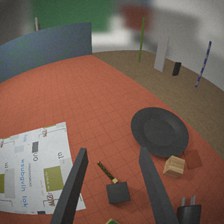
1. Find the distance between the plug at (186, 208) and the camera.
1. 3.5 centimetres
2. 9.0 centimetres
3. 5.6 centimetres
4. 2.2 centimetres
2. 9.0 centimetres
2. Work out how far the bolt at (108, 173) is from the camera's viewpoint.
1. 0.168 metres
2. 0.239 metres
1. 0.168 metres
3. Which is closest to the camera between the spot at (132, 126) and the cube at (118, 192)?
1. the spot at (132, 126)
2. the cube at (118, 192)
2. the cube at (118, 192)
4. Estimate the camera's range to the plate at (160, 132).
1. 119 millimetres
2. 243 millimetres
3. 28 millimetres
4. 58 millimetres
2. 243 millimetres
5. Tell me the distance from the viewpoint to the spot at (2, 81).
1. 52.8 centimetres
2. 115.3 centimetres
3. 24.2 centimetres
1. 52.8 centimetres
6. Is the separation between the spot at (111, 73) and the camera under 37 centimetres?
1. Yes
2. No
2. No
